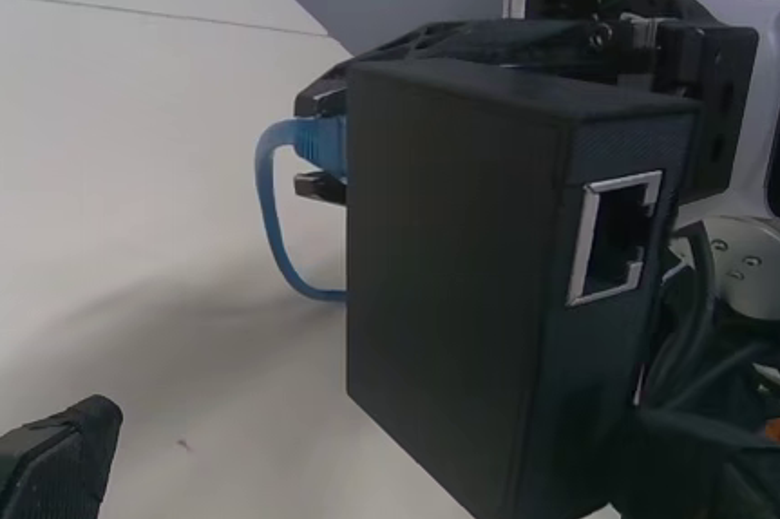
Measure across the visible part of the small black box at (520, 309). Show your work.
Actual size ≈ 4.9 cm
Endpoints: (348, 281), (646, 331)
Size in the image = sqrt((646 - 348)^2 + (331 - 281)^2) = 302 px
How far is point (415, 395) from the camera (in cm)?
11.8
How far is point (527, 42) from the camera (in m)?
0.142
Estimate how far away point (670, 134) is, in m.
0.085
